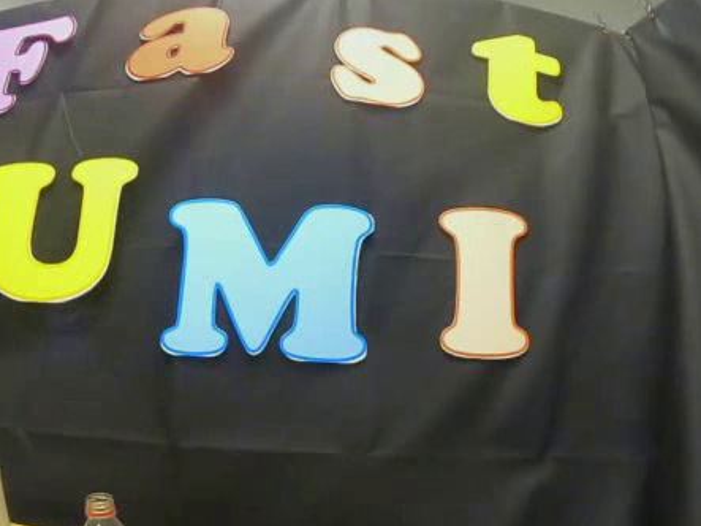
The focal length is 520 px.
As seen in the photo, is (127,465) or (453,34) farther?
(453,34)

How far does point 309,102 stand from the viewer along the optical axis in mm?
928

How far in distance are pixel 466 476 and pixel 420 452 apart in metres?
0.096

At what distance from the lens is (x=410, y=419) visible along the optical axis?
31.81 inches

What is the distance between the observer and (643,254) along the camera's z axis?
34.45 inches

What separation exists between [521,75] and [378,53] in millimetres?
296

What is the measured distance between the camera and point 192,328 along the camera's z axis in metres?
0.830

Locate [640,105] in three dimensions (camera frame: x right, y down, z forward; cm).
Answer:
(66.1, -45.0, 98.0)

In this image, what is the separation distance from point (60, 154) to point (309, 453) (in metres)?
0.786

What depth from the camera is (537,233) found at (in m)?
0.887

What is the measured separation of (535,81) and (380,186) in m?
0.456

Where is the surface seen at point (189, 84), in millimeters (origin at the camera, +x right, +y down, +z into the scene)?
(-296, -412, 913)

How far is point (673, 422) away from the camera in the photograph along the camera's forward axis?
0.710 metres

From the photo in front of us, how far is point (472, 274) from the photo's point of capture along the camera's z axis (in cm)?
86.4

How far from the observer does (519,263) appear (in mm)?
873

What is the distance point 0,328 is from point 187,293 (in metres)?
0.376

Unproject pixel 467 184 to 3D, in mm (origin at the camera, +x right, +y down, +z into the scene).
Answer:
(212, -167, 906)

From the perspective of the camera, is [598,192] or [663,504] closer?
[663,504]

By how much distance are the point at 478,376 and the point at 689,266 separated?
47.7 cm

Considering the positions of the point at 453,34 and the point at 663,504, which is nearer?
the point at 663,504

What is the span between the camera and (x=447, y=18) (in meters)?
1.001
